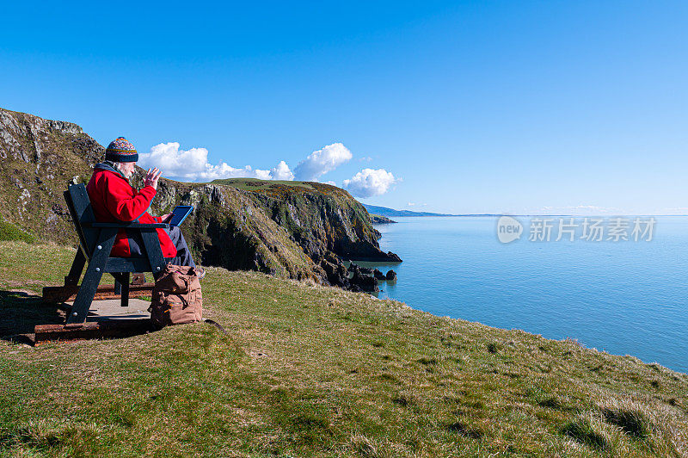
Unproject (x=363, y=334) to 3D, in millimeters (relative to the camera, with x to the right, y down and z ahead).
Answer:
(646, 3515, 11094)

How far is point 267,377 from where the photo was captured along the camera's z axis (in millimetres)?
5793

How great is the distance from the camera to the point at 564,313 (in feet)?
199

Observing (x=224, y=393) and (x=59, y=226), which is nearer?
(x=224, y=393)

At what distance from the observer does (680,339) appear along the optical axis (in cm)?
4856

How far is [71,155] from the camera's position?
6762cm

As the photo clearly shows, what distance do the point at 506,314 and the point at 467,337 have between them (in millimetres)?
52716

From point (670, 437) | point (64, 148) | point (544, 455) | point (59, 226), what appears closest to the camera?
point (544, 455)

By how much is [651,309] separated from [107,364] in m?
87.7

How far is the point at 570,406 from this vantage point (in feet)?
21.4

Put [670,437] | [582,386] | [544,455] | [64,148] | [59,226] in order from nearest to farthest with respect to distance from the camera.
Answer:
1. [544,455]
2. [670,437]
3. [582,386]
4. [59,226]
5. [64,148]

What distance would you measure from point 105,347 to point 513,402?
767cm

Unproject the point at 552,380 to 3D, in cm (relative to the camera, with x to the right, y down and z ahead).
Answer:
(537, 391, 856)

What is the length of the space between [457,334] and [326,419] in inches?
374

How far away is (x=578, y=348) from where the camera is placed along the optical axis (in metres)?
13.8

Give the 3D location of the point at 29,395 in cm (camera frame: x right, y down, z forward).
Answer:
(-389, 206, 412)

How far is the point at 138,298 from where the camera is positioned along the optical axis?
30.9ft

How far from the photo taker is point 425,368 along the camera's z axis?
8.25 meters

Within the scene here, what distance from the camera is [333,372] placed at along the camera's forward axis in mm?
6812

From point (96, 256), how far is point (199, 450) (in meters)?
4.19

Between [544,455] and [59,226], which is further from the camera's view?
[59,226]

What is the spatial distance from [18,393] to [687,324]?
81775 millimetres

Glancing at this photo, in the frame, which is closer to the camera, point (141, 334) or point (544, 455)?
point (544, 455)
